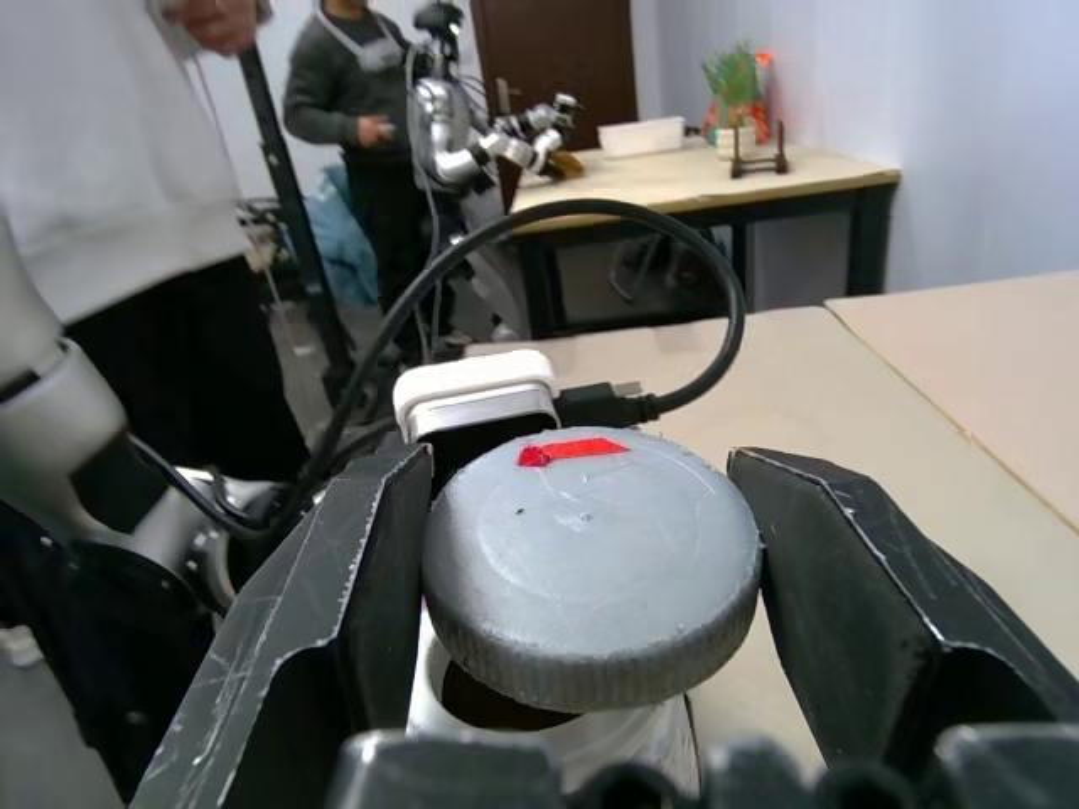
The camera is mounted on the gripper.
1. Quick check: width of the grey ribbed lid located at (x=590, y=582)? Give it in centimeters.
4.2 cm.
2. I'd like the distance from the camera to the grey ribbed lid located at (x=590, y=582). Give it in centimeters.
7.9 cm.
